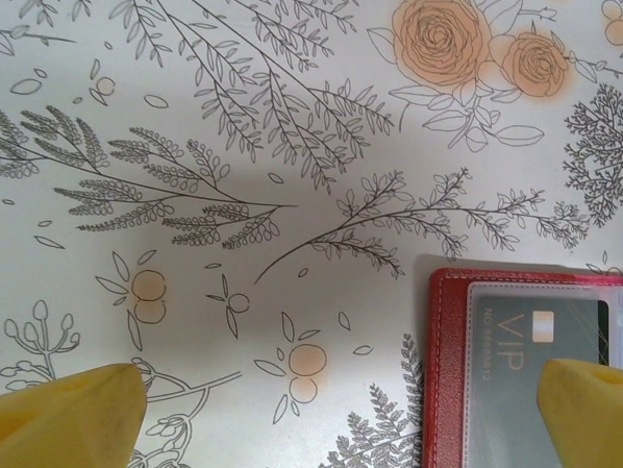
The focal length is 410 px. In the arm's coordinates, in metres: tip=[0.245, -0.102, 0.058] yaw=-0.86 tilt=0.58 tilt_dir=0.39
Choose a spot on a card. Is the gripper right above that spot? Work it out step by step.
Card: at (526, 361)
Where the gripper would land: (316, 344)
Gap right in the picture ~ 0.075 m
Gap up in the picture ~ -0.009 m
Picture right, in the arm's axes = (cos(yaw), sin(yaw)) = (cos(-0.86), sin(-0.86)) = (0.652, -0.758)
Picture up, in the arm's axes = (-sin(yaw), cos(yaw)) = (0.758, 0.652)
Move = gap right * picture right + gap up * picture up = 0.075 * (0.652, -0.758) + (-0.009) * (0.758, 0.652) = (0.042, -0.063) m
Target = tip + move = (0.245, -0.102) + (0.042, -0.063) = (0.287, -0.165) m
Distance to move = sqrt(0.042**2 + (-0.063)**2) = 0.076 m
Lined up (within 0.02 m)? 0.076 >= 0.02, so no
